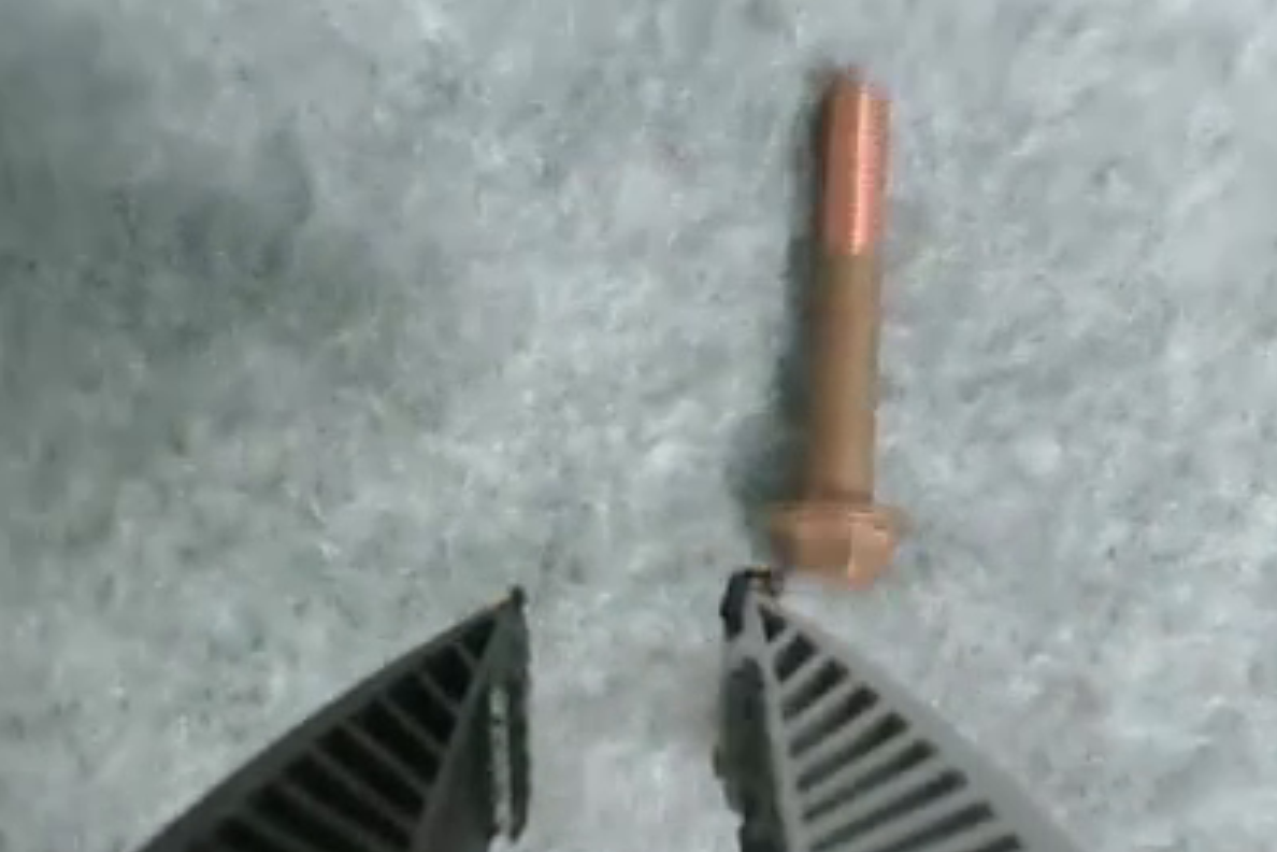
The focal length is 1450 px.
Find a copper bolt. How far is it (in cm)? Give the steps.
Position in the image: (833, 537)
Edges: (836, 82), (836, 579)
Span in the image = 579 − 82 = 497 px
True span ≈ 7.4 cm
Depth = focal length × true span ÷ span in the image = 1450 × 7.4 ÷ 497 = 21.6 cm
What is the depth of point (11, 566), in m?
0.21
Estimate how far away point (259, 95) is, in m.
0.22
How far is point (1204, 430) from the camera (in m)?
0.21
